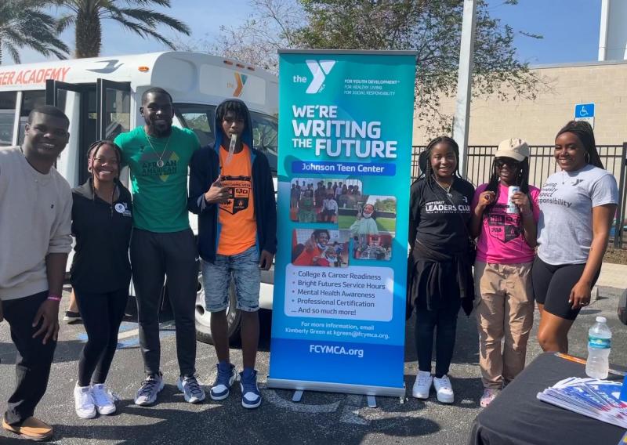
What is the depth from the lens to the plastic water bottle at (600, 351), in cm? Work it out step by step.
Edges: (601, 316), (596, 379)
Physical size parallel to the image plane ≈ 27.5 cm
Apparent size = √((601 − 596)² + (379 − 316)²) = 63 px
Focal length ≈ 540 px
Distance = focal length × physical size / apparent size = 540 × 27.5 / 63 = 235.7 cm
